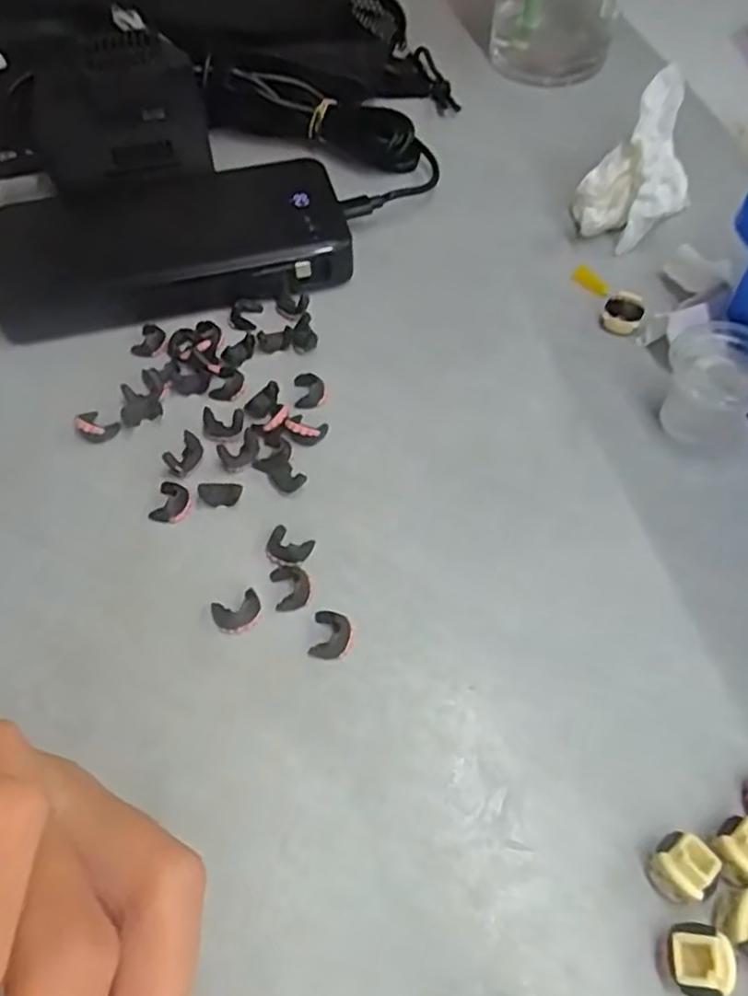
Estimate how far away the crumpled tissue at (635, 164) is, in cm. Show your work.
Endpoints: (684, 84), (579, 235)
Physical size: about 9.0 cm
Apparent size = sqrt((684 - 579)^2 + (235 - 84)^2) = 184 px
Focal length: about 720 px
Depth = focal length * physical size / apparent size = 720 * 9.0 / 184 = 35.2 cm
